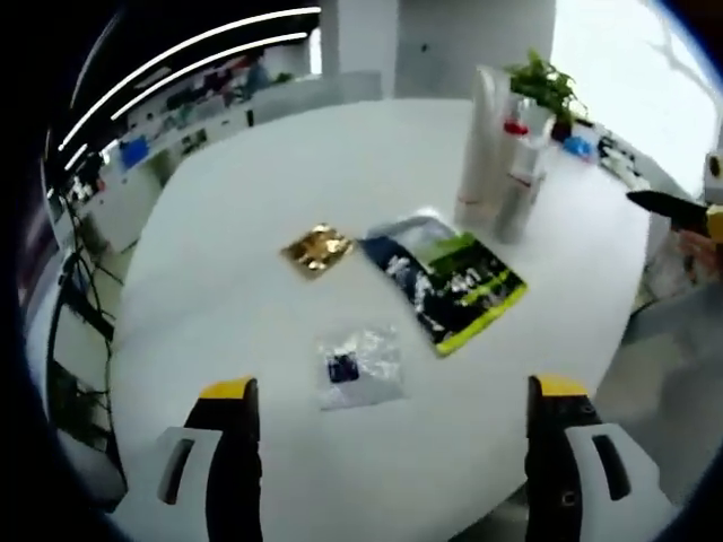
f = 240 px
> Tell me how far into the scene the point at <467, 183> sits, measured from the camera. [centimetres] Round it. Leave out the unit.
23
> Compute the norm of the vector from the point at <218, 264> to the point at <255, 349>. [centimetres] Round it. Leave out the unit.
13
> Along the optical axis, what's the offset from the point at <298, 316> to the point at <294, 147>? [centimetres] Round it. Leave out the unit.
27
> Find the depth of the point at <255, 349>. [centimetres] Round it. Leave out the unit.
18
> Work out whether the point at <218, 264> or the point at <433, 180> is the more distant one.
point at <433, 180>
